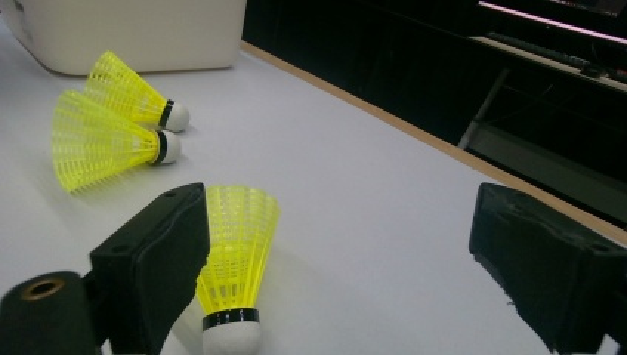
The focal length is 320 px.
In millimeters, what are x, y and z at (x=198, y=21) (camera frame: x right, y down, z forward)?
(-142, -195, 400)

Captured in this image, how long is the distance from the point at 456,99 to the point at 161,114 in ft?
5.124

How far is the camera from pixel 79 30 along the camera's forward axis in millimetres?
316

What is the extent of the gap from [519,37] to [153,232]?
1758mm

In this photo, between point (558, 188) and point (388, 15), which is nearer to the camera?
point (388, 15)

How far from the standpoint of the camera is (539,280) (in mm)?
72

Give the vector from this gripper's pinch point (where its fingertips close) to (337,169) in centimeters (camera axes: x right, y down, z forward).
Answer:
(1.6, -1.4, 21.1)

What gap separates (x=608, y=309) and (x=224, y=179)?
242 mm

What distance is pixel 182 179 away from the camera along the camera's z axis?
9.91 inches

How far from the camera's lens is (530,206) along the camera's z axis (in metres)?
0.078

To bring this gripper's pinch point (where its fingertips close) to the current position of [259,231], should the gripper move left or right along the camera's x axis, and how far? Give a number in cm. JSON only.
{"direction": "left", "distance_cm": 3.7}

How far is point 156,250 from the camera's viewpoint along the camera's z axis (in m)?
0.065

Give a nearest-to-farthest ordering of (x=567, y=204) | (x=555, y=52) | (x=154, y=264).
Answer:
1. (x=154, y=264)
2. (x=567, y=204)
3. (x=555, y=52)

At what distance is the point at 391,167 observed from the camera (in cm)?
35.4

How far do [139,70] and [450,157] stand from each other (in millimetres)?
401

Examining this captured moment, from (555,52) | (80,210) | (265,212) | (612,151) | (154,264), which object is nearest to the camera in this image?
(154,264)

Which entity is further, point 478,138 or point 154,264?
point 478,138

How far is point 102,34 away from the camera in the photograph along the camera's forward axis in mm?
332

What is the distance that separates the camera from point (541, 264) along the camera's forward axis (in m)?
0.071

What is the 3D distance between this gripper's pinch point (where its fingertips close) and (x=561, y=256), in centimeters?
6.4

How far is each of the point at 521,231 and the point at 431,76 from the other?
5.468 ft

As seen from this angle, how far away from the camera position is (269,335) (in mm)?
169

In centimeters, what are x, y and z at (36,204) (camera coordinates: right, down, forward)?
(-17.3, 1.7, 19.9)

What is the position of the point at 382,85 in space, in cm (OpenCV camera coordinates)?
(34.7, -46.1, 160.5)

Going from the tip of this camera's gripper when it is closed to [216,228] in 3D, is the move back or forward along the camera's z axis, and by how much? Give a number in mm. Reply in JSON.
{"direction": "forward", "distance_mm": 47}

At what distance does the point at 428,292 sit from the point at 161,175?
215 mm

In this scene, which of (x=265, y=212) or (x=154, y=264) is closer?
(x=154, y=264)
